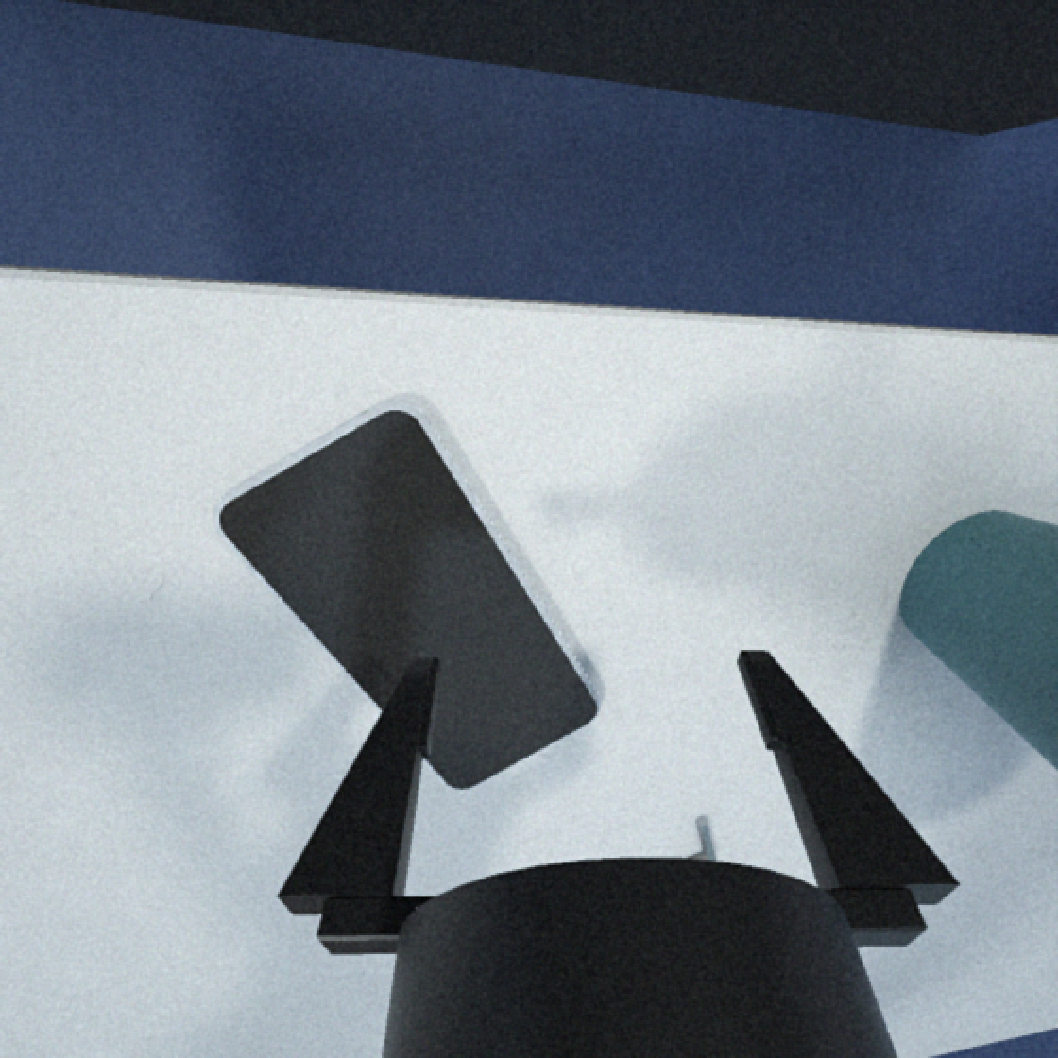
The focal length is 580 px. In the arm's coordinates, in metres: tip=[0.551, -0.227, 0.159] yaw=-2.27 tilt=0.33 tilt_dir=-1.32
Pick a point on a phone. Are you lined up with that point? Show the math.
Phone: at (410, 586)
Spot straight below the gripper: (527, 528)
Gap right in the image ≈ -0.041 m
Gap up in the image ≈ -0.012 m
Image right, in the arm's axes = (cos(yaw), sin(yaw)) = (cos(-2.27), sin(-2.27)) = (-0.644, -0.765)
Image up, in the arm's axes = (-sin(yaw), cos(yaw)) = (0.765, -0.644)
Move = gap right × image right + gap up × image up = -0.041 × (-0.644, -0.765) + (-0.012) × (0.765, -0.644) = (0.017, 0.039) m
New position = tip + move = (0.551, -0.227) + (0.017, 0.039) = (0.568, -0.188) m
Length of the move = √(0.017² + 0.039²) = 0.043 m
Lined up (within 0.02 m)? 0.043 ≥ 0.02, so no
